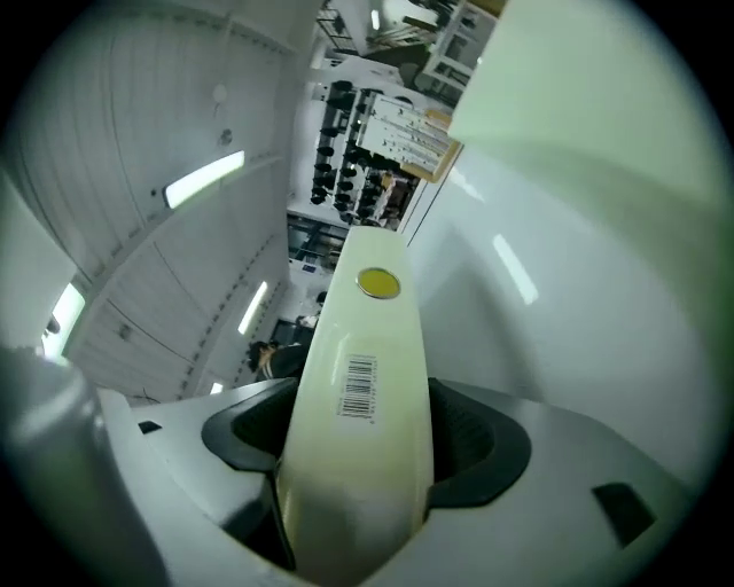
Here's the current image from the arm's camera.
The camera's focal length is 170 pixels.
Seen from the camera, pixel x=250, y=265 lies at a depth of 3.3 m.
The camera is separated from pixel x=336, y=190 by 2.6 m.
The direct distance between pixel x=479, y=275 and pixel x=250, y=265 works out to 4.0 m.
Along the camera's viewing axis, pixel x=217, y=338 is 2.3 m out.
